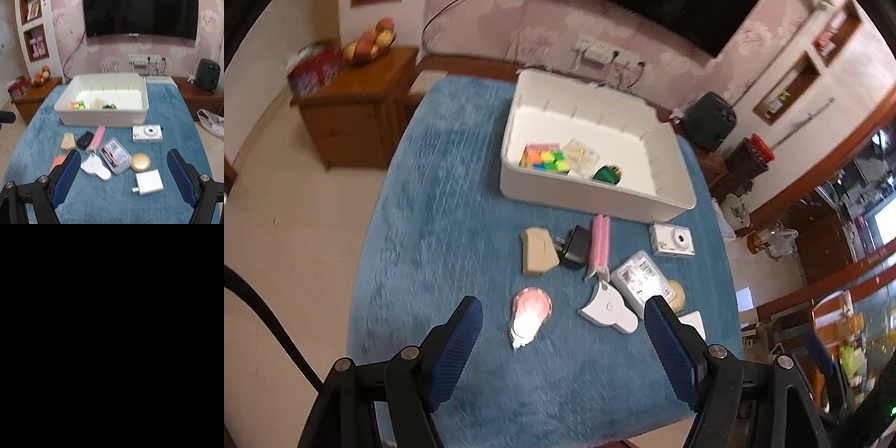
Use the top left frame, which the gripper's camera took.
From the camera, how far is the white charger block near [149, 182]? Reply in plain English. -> Along the camera's viewing axis, the white charger block near [149, 182] is 0.261 m out.
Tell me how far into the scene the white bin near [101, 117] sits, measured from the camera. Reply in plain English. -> In this image, the depth of the white bin near [101, 117] is roughly 0.412 m.
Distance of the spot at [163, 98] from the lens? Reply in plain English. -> The distance between the lens and the spot at [163, 98] is 0.538 m.
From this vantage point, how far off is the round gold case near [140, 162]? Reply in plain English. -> The range from the camera to the round gold case near [140, 162] is 0.317 m.
